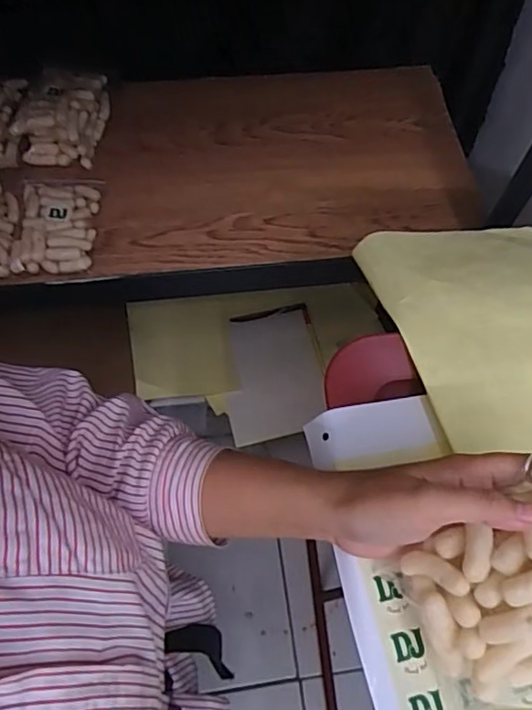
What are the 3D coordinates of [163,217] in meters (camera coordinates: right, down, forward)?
(-0.117, -0.157, 0.662)

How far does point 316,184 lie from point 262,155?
0.251 ft

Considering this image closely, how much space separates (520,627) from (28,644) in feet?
0.709

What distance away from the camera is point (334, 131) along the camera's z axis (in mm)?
735

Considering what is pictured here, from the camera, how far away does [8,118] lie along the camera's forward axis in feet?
2.145

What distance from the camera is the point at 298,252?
648 mm

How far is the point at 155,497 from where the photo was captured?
355 millimetres

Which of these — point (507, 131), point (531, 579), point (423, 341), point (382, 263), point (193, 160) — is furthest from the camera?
point (507, 131)

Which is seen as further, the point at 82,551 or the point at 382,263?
the point at 382,263

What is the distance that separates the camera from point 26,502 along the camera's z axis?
26.9 centimetres

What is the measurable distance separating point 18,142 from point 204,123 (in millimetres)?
218

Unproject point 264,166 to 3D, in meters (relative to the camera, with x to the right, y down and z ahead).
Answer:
(-0.002, -0.228, 0.706)

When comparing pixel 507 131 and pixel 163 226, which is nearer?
pixel 163 226

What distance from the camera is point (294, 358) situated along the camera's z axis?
1000 millimetres

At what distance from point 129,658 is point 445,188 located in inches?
23.93

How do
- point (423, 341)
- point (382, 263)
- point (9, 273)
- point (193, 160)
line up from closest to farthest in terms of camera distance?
point (423, 341) < point (382, 263) < point (9, 273) < point (193, 160)

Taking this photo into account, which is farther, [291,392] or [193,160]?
[291,392]

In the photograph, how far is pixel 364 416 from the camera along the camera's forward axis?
36.9cm

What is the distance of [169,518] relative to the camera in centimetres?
35.8

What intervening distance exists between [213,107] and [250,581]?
715 mm

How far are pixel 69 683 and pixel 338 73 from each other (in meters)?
0.755

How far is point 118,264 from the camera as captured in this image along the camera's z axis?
0.624 m

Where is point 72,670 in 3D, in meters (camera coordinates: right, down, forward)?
(-0.084, 0.137, 0.253)
